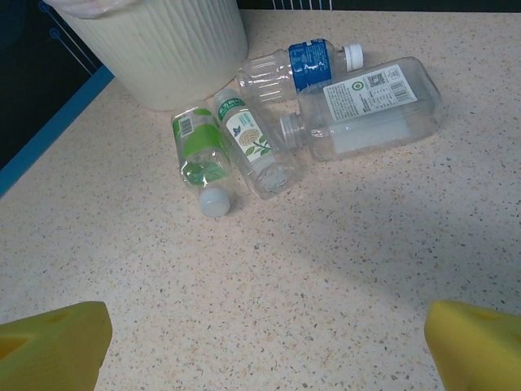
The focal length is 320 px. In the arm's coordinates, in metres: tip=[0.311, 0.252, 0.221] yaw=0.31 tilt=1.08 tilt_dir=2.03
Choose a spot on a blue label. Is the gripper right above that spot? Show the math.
Blue label: at (308, 56)
Where the gripper would land: (334, 379)
Error right in the image ≈ 0.017 m, ignoring height (the point only appears left of the landing spot because of the viewpoint)
Error up in the image ≈ 0.338 m
Image right, in the arm's axes = (cos(yaw), sin(yaw)) = (cos(0.31), sin(0.31)) = (0.952, 0.305)
Image up, in the arm's axes = (-sin(yaw), cos(yaw)) = (-0.305, 0.952)
Move = error right × image right + error up × image up = 0.017 × (0.952, 0.305) + 0.338 × (-0.305, 0.952) = (-0.087, 0.327) m
New position = tip + move = (0.311, 0.252) + (-0.087, 0.327) = (0.224, 0.579) m
Distance to move = √((-0.087)² + 0.327²) = 0.338 m
Lined up (within 0.02 m)? 0.338 ≥ 0.02, so no
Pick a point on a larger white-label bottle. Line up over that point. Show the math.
Larger white-label bottle: at (383, 107)
Where the gripper would land: (334, 379)
Error right in the image ≈ 0.083 m
Error up in the image ≈ 0.234 m
Image right, in the arm's axes = (cos(yaw), sin(yaw)) = (cos(0.31), sin(0.31)) = (0.952, 0.305)
Image up, in the arm's axes = (-sin(yaw), cos(yaw)) = (-0.305, 0.952)
Move = error right × image right + error up × image up = 0.083 × (0.952, 0.305) + 0.234 × (-0.305, 0.952) = (0.008, 0.248) m
New position = tip + move = (0.311, 0.252) + (0.008, 0.248) = (0.319, 0.500) m
Distance to move = √(0.008² + 0.248²) = 0.248 m
Lined up before the move (within 0.02 m)? 0.248 ≥ 0.02, so no
